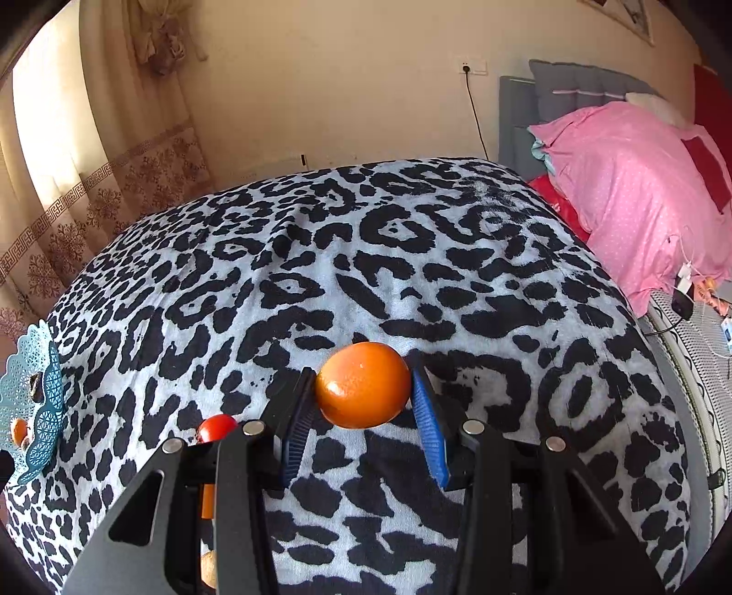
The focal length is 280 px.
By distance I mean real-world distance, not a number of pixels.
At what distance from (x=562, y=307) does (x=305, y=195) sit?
303 mm

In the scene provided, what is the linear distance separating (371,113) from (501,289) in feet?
4.58

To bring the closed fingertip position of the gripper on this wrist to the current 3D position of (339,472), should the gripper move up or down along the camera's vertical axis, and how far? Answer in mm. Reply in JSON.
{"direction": "down", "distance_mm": 52}

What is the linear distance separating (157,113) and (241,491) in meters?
1.58

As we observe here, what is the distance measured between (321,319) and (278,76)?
1474 millimetres

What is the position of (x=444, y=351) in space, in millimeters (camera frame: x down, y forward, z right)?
(30, 166, 50)

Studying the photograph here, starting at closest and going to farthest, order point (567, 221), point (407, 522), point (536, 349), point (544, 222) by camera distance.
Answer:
point (407, 522)
point (536, 349)
point (544, 222)
point (567, 221)

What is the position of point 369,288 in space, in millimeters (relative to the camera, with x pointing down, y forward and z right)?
(-10, 207, 5)

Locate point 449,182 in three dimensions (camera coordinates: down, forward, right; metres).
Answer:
(-0.143, 0.306, 0.102)

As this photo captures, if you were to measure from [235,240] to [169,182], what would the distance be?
1214 millimetres

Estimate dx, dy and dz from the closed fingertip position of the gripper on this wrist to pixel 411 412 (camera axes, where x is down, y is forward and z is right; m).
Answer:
(0.023, 0.015, 0.025)

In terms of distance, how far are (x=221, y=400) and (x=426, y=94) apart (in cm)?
153.7

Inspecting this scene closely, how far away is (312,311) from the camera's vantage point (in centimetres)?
19.8

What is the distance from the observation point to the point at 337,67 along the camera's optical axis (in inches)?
40.54

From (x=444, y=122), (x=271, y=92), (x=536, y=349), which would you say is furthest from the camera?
(x=444, y=122)

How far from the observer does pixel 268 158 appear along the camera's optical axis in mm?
1353

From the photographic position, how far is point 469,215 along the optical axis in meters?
0.26

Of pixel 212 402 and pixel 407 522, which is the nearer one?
pixel 407 522

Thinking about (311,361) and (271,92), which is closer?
(311,361)

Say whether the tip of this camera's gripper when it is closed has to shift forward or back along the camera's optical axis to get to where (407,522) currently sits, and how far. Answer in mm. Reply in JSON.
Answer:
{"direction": "back", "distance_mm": 24}

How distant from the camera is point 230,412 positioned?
0.16 meters

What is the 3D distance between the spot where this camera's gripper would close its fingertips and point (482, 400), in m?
0.07

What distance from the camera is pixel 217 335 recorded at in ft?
0.64

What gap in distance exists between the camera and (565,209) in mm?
926

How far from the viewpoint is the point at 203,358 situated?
7.26 inches

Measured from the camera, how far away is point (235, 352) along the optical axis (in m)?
0.18

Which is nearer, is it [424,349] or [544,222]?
[424,349]
